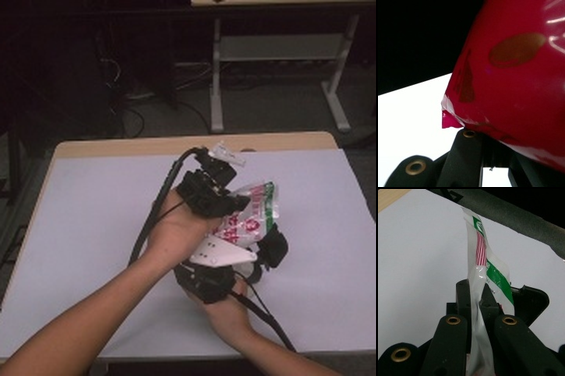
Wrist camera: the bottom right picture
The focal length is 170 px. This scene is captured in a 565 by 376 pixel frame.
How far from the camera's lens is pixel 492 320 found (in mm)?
83

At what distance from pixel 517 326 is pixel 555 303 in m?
0.31

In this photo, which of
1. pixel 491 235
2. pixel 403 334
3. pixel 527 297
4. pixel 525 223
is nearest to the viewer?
pixel 527 297

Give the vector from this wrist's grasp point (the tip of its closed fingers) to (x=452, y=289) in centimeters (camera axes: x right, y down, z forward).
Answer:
(-3.7, 0.7, 21.7)

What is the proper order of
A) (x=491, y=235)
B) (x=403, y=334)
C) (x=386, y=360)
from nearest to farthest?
(x=386, y=360), (x=403, y=334), (x=491, y=235)

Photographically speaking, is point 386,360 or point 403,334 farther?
point 403,334

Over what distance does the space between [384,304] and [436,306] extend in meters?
0.10

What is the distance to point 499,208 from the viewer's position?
54.56 inches

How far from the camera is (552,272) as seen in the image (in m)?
0.38

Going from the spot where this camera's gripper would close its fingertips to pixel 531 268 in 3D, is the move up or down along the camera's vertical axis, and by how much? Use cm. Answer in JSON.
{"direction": "up", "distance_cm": 3.7}

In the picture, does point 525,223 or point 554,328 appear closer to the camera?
point 554,328

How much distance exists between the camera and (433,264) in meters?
0.35

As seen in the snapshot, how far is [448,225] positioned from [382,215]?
16.6 cm

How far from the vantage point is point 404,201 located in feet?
1.43

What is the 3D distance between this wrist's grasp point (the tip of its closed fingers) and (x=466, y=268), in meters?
0.25

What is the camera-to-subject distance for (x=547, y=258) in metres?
0.39

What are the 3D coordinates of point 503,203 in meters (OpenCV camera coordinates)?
(0.265, -0.657, 1.429)

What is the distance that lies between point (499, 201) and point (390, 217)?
122.4cm

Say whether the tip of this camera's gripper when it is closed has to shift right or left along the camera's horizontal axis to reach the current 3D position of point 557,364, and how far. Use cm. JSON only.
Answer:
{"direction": "right", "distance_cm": 2.6}

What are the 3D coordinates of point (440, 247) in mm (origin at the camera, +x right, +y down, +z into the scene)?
(-70, -80, 378)

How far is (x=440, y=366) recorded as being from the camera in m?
0.05

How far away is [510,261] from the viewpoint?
0.38 metres

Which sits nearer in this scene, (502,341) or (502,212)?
(502,341)

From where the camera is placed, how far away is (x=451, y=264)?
36.0cm

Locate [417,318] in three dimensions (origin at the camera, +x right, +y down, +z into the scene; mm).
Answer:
(-97, 65, 294)

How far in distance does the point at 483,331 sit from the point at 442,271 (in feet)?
0.92

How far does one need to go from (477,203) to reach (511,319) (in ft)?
4.81
